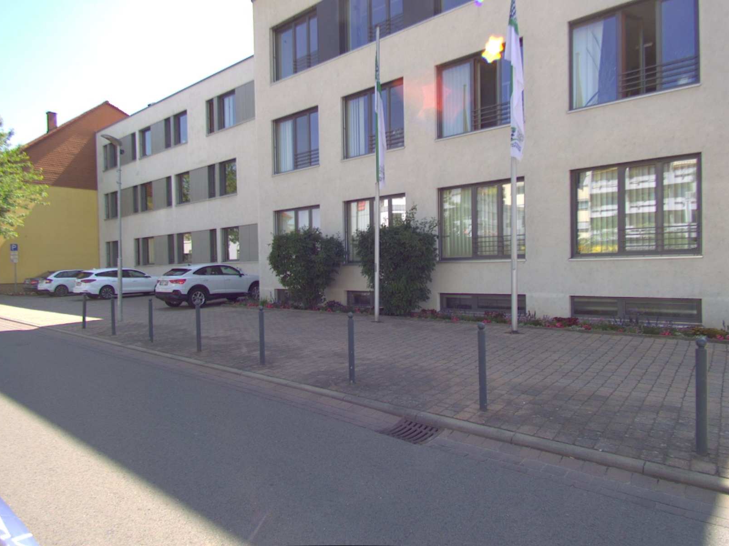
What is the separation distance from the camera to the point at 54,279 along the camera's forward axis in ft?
79.2

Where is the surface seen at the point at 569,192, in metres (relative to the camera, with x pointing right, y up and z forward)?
(4.60, 1.77, 10.42)

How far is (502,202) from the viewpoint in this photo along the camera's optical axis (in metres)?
11.6

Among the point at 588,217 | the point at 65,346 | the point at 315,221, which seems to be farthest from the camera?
the point at 315,221

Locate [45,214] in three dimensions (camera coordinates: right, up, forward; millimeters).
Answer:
(-21048, 3786, 29176)

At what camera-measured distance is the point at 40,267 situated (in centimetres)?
2889

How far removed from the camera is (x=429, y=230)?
41.3 ft

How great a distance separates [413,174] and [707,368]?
8.33 m

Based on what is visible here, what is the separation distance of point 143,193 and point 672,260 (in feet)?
91.2

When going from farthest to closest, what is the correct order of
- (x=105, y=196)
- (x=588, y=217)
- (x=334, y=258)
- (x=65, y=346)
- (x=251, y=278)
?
1. (x=105, y=196)
2. (x=251, y=278)
3. (x=334, y=258)
4. (x=588, y=217)
5. (x=65, y=346)

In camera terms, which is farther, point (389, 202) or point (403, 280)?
point (389, 202)

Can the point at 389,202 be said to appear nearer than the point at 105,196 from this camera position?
Yes

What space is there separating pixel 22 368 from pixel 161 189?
2122 cm

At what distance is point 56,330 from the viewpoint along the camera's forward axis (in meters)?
11.7

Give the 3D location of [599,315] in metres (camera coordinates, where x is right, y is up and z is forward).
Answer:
(5.16, -0.92, 10.24)

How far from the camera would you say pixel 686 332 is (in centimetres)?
835

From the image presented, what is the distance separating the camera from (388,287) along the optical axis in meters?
11.6

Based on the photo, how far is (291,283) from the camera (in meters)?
13.5

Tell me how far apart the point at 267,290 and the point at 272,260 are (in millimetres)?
3286

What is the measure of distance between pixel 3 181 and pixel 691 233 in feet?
94.8

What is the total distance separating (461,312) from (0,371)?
8.95 meters

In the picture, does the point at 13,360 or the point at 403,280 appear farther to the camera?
the point at 403,280

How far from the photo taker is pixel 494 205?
12003 millimetres
